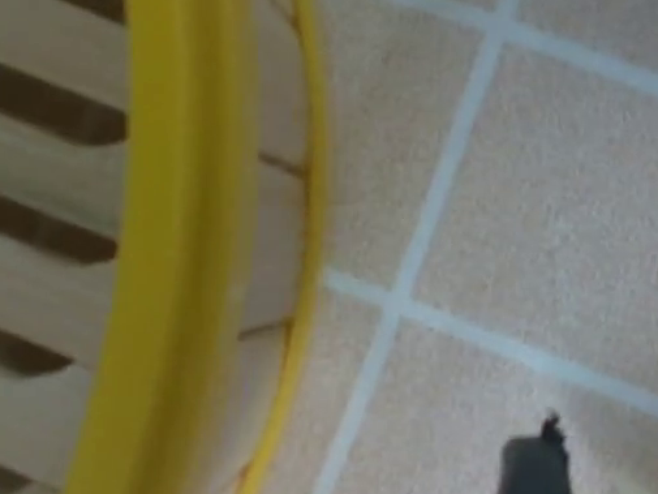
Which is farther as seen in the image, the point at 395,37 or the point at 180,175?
the point at 395,37

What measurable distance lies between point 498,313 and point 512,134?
2.7 cm

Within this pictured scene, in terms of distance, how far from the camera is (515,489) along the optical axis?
0.351ft

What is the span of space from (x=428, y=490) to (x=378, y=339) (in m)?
0.02

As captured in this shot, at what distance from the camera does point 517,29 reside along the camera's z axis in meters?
0.17

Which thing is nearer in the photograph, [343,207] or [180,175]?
[180,175]

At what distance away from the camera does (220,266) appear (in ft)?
0.37

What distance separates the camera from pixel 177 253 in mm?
109

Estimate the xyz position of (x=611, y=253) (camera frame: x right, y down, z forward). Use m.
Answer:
(0.041, 0.001, 0.171)

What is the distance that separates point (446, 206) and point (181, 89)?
0.235 ft

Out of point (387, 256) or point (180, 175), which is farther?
point (387, 256)

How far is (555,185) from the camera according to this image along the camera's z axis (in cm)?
17.2

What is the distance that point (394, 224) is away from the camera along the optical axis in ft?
0.57

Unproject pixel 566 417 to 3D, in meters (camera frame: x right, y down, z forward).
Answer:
(0.034, 0.025, 0.170)

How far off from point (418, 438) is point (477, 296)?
22 millimetres

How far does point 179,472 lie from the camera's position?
0.362 ft

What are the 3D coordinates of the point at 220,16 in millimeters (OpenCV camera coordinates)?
(-10, -22, 112)

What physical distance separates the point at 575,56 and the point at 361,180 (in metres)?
0.04

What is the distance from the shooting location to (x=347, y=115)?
17.7cm

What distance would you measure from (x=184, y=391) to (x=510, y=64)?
0.281 feet

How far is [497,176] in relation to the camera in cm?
17.4
